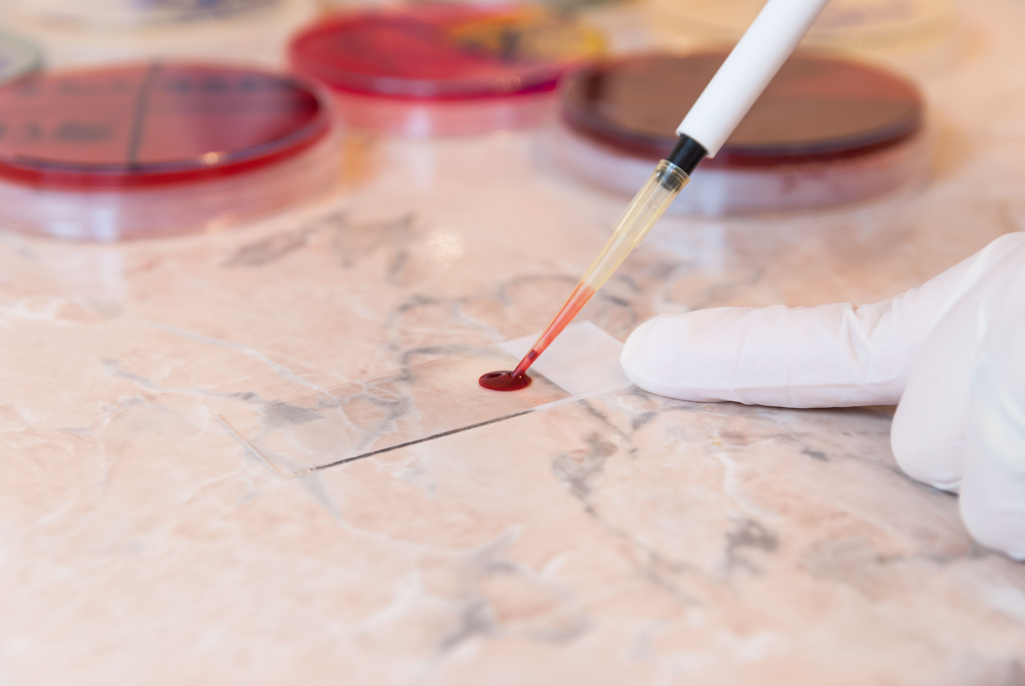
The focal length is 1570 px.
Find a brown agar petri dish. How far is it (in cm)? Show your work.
Position in the image: (767, 148)
Opposite edges: (561, 126), (927, 145)
Span in pixels = √((927 - 561)² + (145 - 126)²) = 366 px
Actual span ≈ 8.8 cm
Distance from the camera = focal length × actual span / span in pixels = 1570 × 8.8 / 366 = 37.7 cm
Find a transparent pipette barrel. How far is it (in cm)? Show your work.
Position in the image: (615, 248)
Opposite edges: (517, 375), (679, 168)
Span in pixels = √((679 - 517)² + (375 - 168)²) = 263 px
Actual span ≈ 4.8 cm
Distance from the camera = focal length × actual span / span in pixels = 1570 × 4.8 / 263 = 28.7 cm
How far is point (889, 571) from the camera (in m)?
0.24
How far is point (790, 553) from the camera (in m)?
0.25
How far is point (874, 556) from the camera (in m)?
0.25
